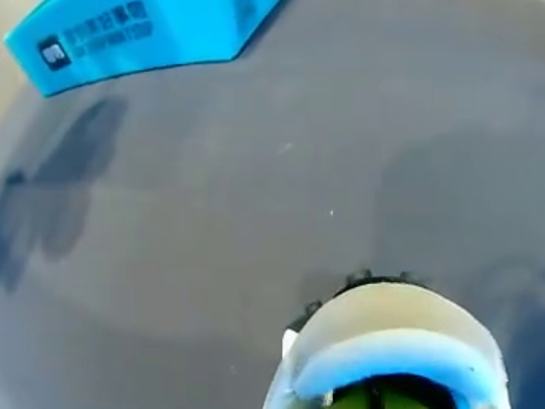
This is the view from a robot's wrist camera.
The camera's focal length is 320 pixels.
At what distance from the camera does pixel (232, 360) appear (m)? 0.168m.
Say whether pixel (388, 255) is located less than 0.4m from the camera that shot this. Yes.
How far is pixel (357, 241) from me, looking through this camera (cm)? 18.3cm.
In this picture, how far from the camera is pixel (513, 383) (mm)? 121mm.
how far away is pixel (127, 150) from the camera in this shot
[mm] 269mm.
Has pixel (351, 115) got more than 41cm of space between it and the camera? No.
